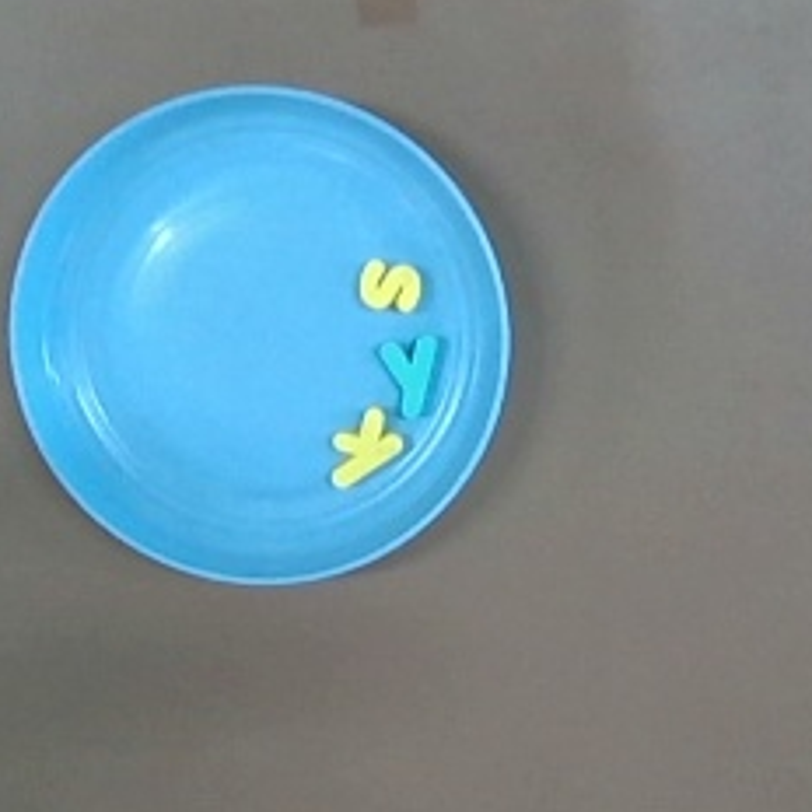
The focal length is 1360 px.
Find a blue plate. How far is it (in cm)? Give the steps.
Position in the image: (201, 337)
Opposite edges: (12, 336), (509, 336)
Size in the image = 509 − 12 = 497 px
Real size ≈ 19.7 cm
Distance = focal length × real size / size in the image = 1360 × 19.7 / 497 = 53.9 cm
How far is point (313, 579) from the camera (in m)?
0.549
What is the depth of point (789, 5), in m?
0.545
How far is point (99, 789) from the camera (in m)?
0.588
